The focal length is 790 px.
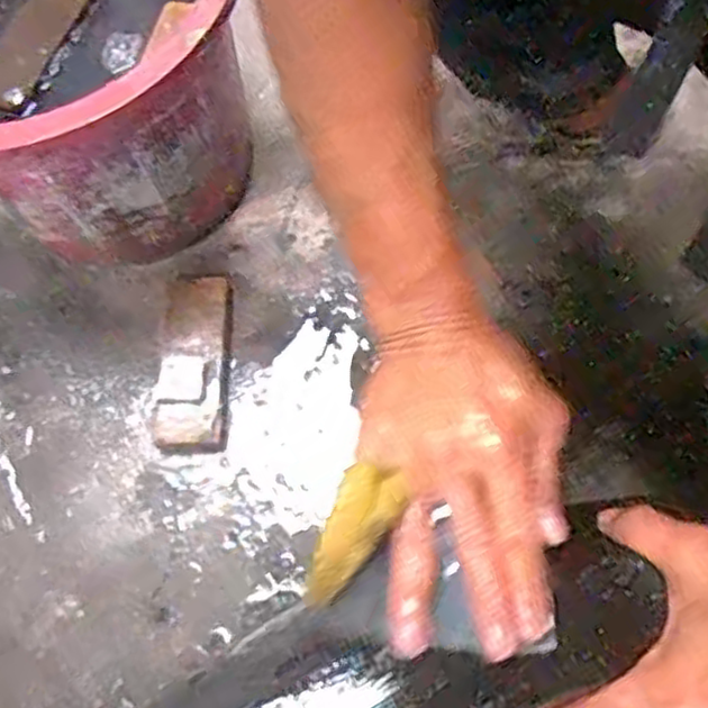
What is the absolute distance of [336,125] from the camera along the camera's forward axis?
34.5cm

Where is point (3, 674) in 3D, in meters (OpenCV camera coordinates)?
(-0.236, 0.214, 0.552)

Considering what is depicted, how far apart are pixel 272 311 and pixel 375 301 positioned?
24.1 cm

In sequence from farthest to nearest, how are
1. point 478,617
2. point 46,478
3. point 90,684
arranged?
point 46,478
point 90,684
point 478,617

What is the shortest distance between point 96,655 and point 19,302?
11.04 inches

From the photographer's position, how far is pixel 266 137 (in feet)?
2.22

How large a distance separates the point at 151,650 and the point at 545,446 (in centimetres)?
31.6

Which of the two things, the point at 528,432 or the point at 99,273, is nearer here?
the point at 528,432

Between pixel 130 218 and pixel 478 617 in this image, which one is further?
pixel 130 218

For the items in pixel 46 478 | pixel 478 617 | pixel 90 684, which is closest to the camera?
pixel 478 617

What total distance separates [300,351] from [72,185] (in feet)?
0.65

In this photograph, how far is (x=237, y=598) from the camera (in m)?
0.54

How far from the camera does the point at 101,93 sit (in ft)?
1.41

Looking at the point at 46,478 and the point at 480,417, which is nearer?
the point at 480,417

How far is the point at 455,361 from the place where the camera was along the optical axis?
0.38 metres

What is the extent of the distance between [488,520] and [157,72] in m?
0.30

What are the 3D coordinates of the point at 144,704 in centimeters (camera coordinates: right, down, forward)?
(-13.4, 22.2, 52.5)

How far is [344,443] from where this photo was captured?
1.871 ft

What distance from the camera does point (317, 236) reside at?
2.101 ft

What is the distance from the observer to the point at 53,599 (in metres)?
0.56

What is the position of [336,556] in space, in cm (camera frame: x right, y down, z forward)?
(-0.7, 8.8, 35.3)

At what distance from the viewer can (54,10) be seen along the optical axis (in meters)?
0.61

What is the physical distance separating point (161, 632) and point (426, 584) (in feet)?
0.85
